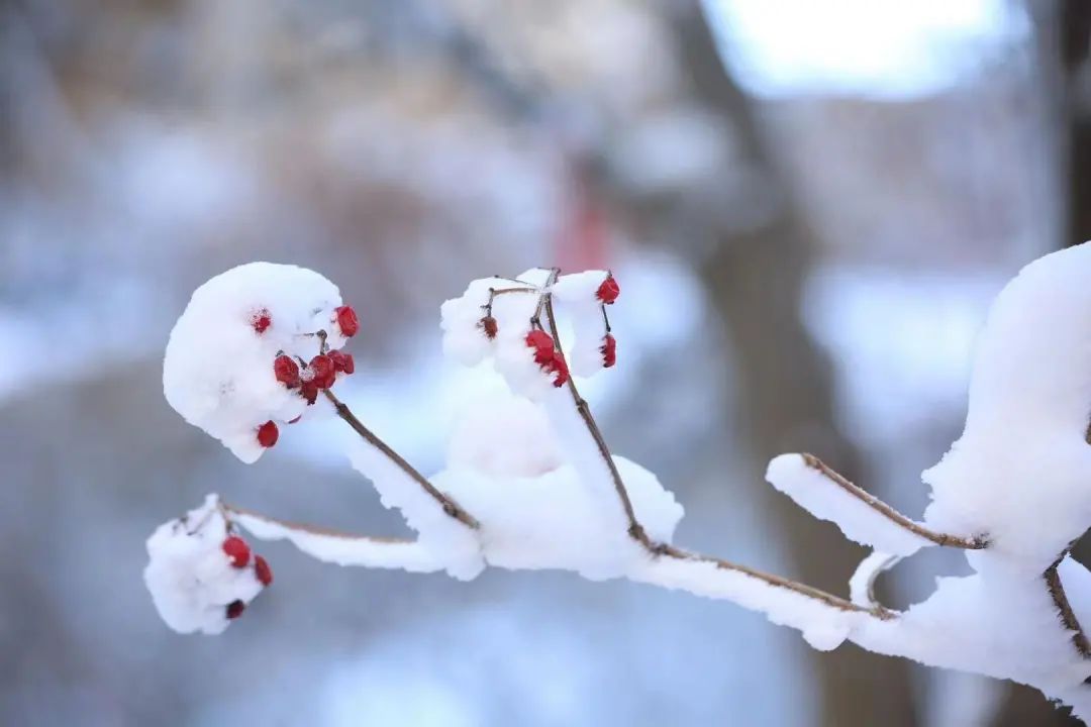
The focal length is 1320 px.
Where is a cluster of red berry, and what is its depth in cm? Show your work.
Position in the image: (311, 370)
Endpoints: (258, 442), (351, 306)
Size in pixels = sqrt((351 - 258)**2 + (442 - 306)**2) = 165 px
Physical size ~ 5.0 cm
Depth = focal length * physical size / size in pixels = 1320 * 5.0 / 165 = 40.0 cm
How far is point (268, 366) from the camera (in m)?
0.397
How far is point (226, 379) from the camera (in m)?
0.394
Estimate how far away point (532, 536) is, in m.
0.458
